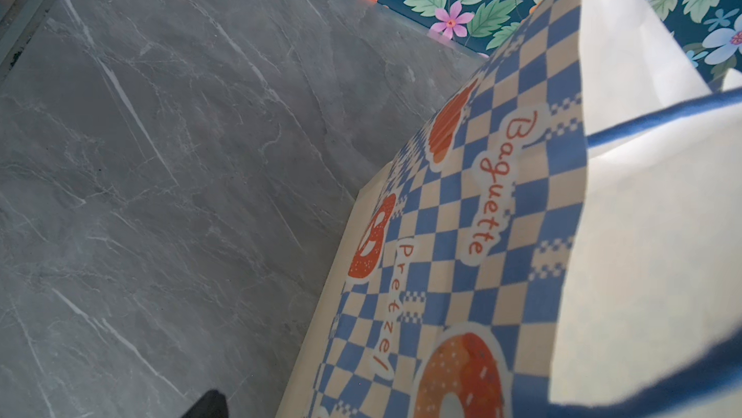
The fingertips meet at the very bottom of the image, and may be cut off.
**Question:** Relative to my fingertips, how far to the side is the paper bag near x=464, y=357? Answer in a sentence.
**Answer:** I need to move sideways to line up with the paper bag near x=464, y=357, and the move is 26 millimeters right.

